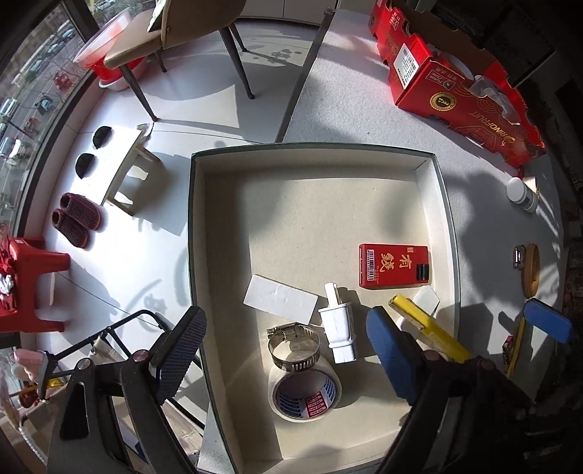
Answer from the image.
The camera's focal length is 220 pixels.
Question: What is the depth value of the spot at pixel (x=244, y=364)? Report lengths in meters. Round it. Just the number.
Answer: 0.16

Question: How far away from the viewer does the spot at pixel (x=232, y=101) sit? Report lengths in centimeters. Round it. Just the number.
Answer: 79

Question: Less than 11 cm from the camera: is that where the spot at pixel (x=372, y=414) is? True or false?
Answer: false

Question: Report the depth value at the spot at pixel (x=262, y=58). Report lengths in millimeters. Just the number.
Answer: 833

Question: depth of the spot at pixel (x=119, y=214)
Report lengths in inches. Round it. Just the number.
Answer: 28

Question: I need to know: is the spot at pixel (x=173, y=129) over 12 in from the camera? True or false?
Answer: true

